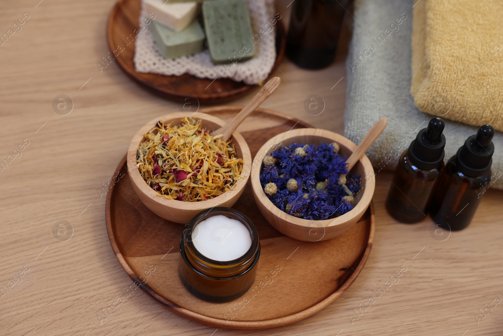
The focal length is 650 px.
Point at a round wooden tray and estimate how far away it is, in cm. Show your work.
Position in the image: (279, 261)
Edges: (107, 227), (361, 269)
Size in pixels = sqrt((361 - 107)^2 + (269 - 227)^2) = 257 px
True size: about 23.1 cm
Distance from the camera = focal length * true size / size in pixels = 650 * 23.1 / 257 = 58.4 cm
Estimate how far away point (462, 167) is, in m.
0.574
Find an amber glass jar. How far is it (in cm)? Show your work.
Position in the image: (214, 270)
Edges: (209, 300), (229, 208)
Size in pixels = sqrt((229 - 209)^2 + (300 - 208)^2) = 94 px
True size: about 7.8 cm
Distance from the camera = focal length * true size / size in pixels = 650 * 7.8 / 94 = 53.9 cm
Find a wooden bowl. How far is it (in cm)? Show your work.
Position in the image: (304, 224)
Edges: (252, 167), (367, 207)
Size in pixels = sqrt((367 - 252)^2 + (207 - 167)^2) = 122 px
True size: about 10.8 cm
Distance from the camera = focal length * true size / size in pixels = 650 * 10.8 / 122 = 57.5 cm
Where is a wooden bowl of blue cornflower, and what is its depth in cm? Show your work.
Position in the image: (311, 183)
Edges: (251, 173), (373, 194)
Size in pixels = sqrt((373 - 251)^2 + (194 - 173)^2) = 124 px
True size: about 11.2 cm
Distance from the camera = focal length * true size / size in pixels = 650 * 11.2 / 124 = 58.7 cm
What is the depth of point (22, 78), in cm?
71.7
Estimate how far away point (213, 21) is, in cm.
72.1
